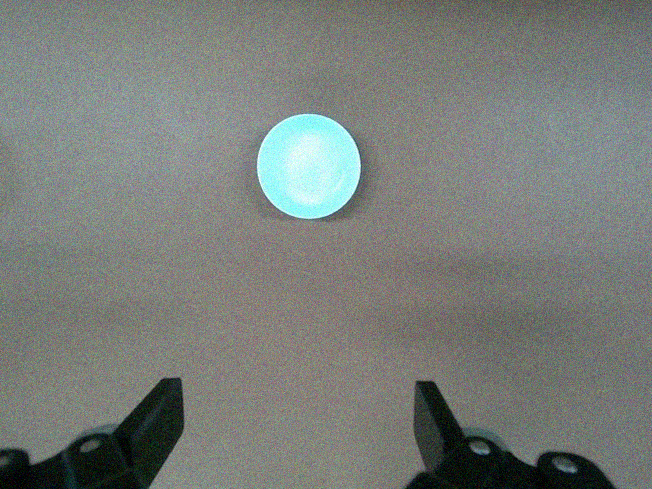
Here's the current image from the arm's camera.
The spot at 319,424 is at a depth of 55.7 cm.
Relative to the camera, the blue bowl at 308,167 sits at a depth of 48.5 cm.
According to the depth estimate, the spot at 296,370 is 54.3 cm from the camera.
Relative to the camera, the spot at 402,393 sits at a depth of 54.7 cm.
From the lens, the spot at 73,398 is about 55.5 cm away.
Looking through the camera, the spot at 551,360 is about 53.6 cm away.
